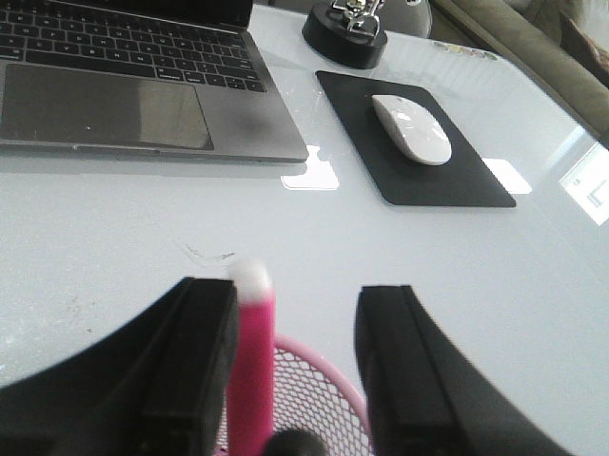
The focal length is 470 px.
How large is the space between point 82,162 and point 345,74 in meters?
0.332

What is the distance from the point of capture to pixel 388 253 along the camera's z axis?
0.362 meters

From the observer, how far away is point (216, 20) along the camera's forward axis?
19.78 inches

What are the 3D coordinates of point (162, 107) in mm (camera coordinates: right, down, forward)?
(-114, -79, 372)

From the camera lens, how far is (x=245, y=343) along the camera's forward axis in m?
0.130

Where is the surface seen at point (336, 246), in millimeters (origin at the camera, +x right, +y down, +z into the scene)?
(23, 30, 346)

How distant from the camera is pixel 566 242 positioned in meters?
0.464

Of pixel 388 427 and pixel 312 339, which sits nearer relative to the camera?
pixel 388 427

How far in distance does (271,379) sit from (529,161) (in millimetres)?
517

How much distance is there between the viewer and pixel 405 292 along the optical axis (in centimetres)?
10.9

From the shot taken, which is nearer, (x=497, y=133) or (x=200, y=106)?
(x=200, y=106)

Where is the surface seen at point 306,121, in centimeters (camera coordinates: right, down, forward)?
(0.2, -8.3, 45.2)

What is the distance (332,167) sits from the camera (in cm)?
41.4

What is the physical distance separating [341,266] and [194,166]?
132 millimetres

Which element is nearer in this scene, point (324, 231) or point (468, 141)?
point (324, 231)

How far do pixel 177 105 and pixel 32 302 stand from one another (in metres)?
0.196

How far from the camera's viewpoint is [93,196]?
300 mm

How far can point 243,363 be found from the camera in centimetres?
13.2

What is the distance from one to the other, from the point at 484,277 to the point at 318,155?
17.4 centimetres

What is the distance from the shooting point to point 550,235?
463mm

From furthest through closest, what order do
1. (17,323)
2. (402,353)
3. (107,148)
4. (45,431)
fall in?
(107,148)
(17,323)
(402,353)
(45,431)

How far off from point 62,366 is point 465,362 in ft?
0.226

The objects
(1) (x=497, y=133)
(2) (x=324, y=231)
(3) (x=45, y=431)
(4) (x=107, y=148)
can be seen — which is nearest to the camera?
(3) (x=45, y=431)
